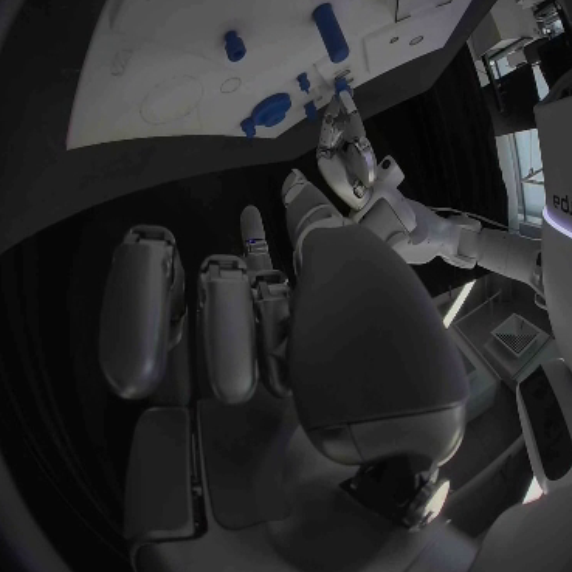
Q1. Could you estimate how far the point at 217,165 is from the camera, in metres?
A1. I'd estimate 0.399m.

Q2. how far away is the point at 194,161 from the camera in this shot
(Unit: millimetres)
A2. I'd say 319mm.

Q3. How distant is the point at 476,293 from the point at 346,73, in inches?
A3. About 105.2in apart.

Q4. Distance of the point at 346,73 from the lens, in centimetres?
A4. Depth: 22.4cm.

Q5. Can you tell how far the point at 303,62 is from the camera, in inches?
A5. The camera is 7.1in from the point at 303,62.

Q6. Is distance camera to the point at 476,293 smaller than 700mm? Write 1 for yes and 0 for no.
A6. 0

